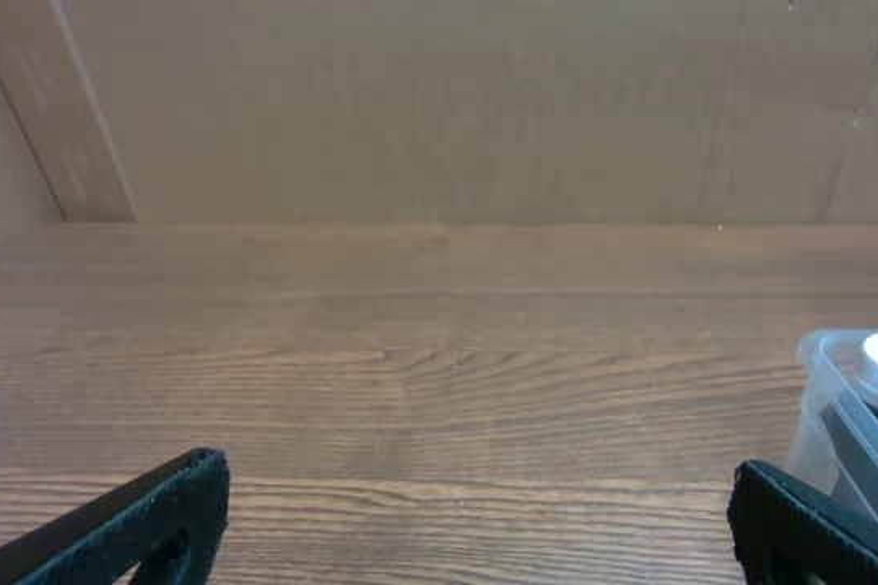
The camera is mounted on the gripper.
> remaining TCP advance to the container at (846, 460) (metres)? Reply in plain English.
Measured along the approach axis, the fingertips are short of the container at (846, 460) by 0.09 m.
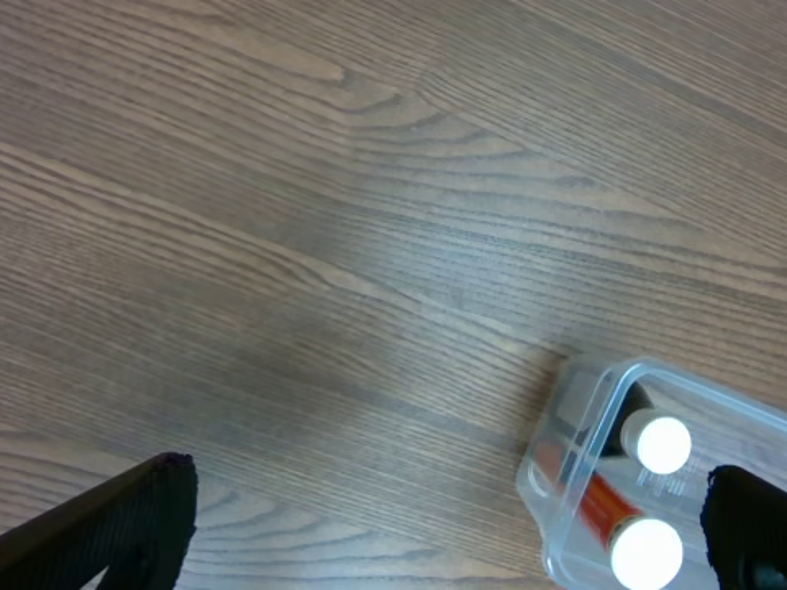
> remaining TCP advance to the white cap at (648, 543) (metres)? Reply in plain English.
Measured along the approach axis, the fingertips are short of the white cap at (648, 543) by 0.10 m.
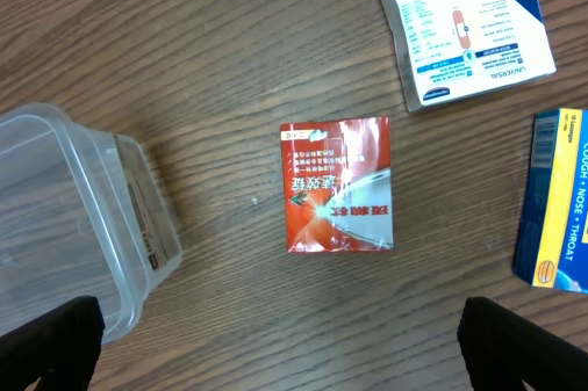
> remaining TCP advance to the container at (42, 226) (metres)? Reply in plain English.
Measured along the approach axis, the fingertips are short of the container at (42, 226) by 0.19 m.
